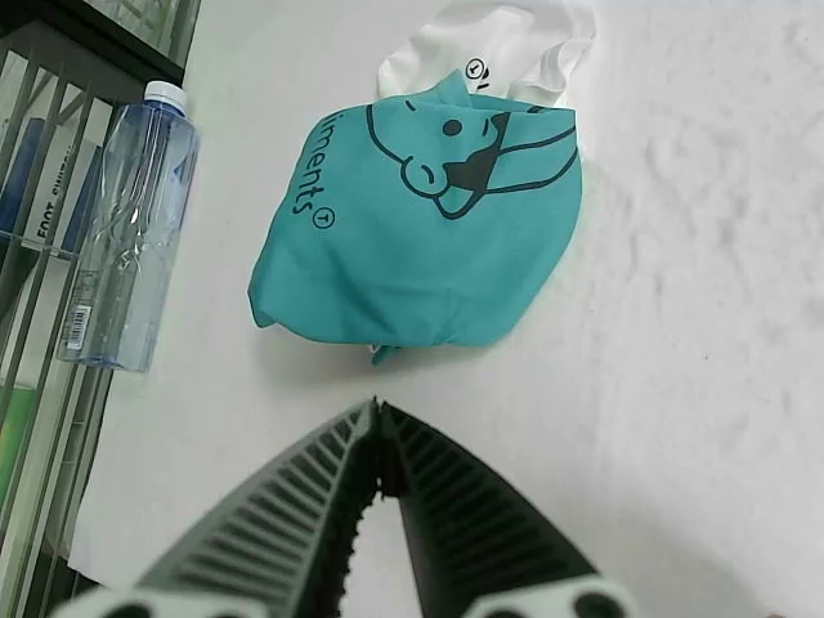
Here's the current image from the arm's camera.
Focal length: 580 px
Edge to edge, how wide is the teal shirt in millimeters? 152 mm.
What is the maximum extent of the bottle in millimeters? 231 mm.
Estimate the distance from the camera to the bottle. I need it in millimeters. 472 mm.
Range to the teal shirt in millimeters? 295 mm.
